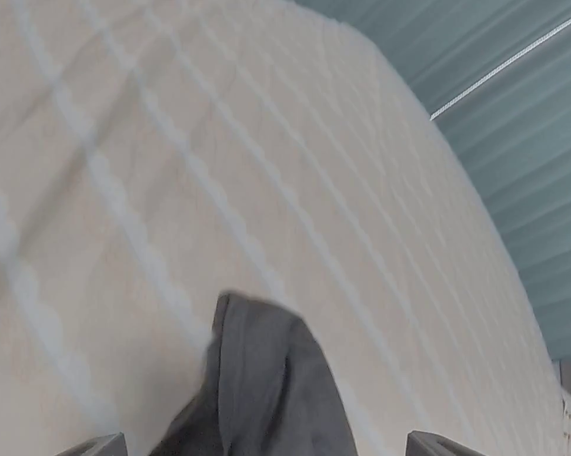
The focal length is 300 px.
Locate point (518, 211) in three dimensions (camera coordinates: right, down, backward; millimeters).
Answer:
(992, -110, -1144)

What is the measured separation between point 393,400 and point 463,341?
227mm

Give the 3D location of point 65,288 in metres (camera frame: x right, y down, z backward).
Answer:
(-0.122, 0.029, -0.143)

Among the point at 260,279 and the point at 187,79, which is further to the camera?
the point at 187,79

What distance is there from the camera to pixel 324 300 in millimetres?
261

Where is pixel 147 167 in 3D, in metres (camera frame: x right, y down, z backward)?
(-0.101, -0.047, -0.215)

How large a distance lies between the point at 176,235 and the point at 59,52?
20.3cm

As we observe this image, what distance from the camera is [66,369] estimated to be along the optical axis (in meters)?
0.12

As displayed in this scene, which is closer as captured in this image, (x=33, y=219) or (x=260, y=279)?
(x=33, y=219)

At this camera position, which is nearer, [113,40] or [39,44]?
[39,44]

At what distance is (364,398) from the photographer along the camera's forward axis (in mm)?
236

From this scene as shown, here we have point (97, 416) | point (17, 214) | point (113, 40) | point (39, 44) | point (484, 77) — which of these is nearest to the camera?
point (97, 416)

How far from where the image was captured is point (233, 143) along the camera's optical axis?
28.7 centimetres

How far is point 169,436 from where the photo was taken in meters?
0.14

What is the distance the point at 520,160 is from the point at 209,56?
128.9 cm

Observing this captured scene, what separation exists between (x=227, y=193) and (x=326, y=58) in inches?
19.26

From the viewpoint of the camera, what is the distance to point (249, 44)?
16.60 inches

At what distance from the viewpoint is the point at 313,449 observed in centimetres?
16.7

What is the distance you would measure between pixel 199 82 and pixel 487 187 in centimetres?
131.4

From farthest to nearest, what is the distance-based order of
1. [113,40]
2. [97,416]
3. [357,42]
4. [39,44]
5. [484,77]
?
[484,77] > [357,42] > [113,40] > [39,44] > [97,416]

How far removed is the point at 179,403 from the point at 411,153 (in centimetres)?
63.4

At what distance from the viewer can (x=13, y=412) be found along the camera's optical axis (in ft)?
0.32

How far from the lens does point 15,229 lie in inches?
5.43
